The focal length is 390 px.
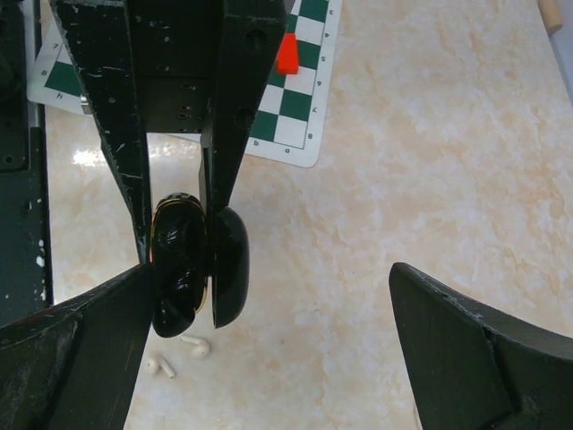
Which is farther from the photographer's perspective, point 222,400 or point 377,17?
point 377,17

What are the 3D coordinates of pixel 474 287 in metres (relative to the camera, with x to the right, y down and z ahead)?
(0.229, 0.088, 0.471)

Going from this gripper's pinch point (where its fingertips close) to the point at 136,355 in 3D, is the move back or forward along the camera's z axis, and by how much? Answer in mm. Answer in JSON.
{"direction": "back", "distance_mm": 25}

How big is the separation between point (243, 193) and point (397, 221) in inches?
7.42

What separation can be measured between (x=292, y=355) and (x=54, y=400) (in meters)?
0.355

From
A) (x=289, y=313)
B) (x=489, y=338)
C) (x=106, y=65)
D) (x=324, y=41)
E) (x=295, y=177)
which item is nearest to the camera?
(x=489, y=338)

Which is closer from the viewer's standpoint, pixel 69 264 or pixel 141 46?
pixel 141 46

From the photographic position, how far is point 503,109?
542 mm

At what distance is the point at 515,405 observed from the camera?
0.230 feet

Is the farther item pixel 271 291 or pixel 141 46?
pixel 271 291

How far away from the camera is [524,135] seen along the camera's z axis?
0.538 meters

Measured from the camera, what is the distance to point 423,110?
515 mm

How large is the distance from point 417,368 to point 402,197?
14.98 inches

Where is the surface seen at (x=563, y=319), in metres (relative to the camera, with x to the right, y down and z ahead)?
(0.350, 0.132, 0.485)

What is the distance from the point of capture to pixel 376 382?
42.2 cm

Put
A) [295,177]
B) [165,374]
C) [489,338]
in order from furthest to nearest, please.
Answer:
[295,177] → [165,374] → [489,338]

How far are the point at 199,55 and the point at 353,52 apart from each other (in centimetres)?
40.9

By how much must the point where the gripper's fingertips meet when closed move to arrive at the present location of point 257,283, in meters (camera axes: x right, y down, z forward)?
(-0.027, 0.053, 0.273)

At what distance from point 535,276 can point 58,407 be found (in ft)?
1.808

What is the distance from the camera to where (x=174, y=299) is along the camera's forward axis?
0.151 meters

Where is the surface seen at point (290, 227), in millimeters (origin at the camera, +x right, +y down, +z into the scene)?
(4, 15, 443)

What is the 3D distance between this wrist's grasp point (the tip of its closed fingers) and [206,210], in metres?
0.043

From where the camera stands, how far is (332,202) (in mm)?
460

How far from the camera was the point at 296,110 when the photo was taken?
18.76 inches

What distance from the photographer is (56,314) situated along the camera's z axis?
91 mm

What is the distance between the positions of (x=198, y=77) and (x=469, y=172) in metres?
0.439

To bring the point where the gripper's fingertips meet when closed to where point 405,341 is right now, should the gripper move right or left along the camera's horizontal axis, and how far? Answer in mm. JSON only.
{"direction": "right", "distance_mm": 45}
